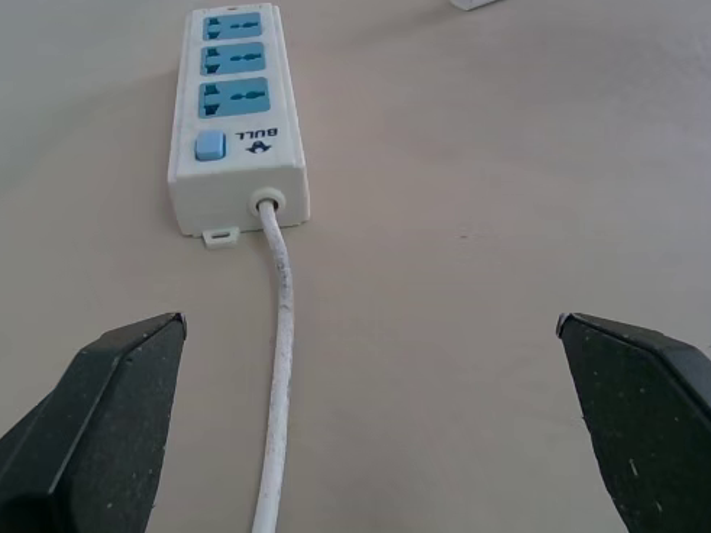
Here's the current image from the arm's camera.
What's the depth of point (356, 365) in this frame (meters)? ~0.192 meters.
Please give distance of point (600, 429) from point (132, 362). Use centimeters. ~7.1 centimeters.
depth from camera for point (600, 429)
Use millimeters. ~91 millimeters.
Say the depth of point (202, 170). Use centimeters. ~21.7 centimeters.
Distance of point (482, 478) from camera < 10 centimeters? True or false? False.
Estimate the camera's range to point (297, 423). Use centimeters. ~17.3 centimeters.
